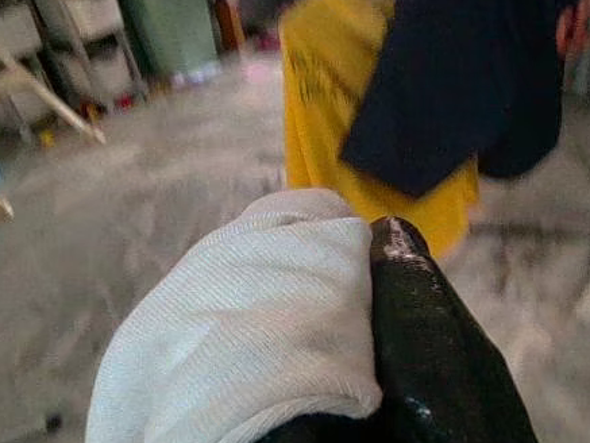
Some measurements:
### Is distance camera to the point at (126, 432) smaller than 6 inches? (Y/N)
Y

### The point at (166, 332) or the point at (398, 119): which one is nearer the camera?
The point at (166, 332)

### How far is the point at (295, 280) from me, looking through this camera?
About 2.8 inches

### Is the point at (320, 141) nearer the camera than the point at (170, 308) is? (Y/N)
N

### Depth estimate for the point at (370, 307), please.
About 2.7 inches

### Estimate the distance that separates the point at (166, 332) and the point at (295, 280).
About 0.8 inches

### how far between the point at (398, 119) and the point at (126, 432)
About 25.4 inches

